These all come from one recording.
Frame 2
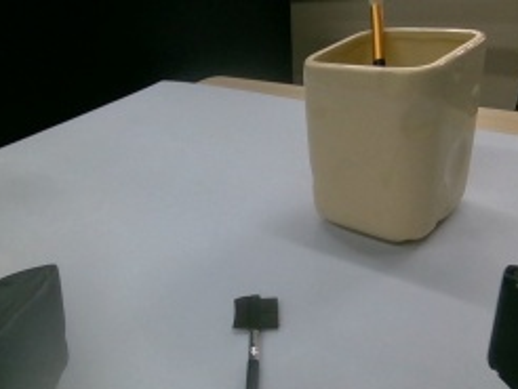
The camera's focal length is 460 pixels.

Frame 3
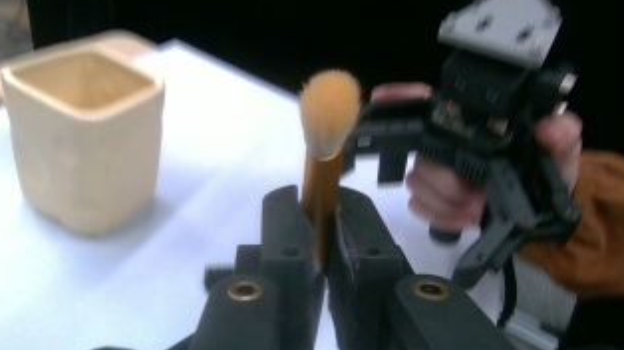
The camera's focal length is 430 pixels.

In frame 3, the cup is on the left.
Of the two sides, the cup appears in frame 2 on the right.
